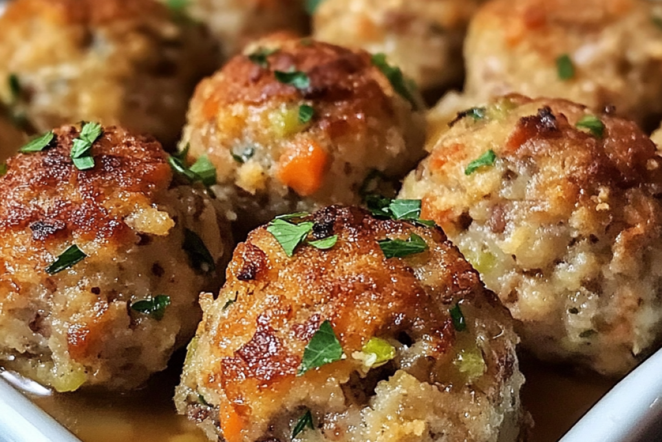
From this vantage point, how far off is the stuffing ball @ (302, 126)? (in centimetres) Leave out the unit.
25.0
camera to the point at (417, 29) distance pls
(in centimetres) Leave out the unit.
31.3
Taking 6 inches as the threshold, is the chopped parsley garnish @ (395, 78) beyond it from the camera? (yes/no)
yes
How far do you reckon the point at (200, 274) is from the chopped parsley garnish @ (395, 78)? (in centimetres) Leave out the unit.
6.7
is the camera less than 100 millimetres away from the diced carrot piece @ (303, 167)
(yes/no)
no
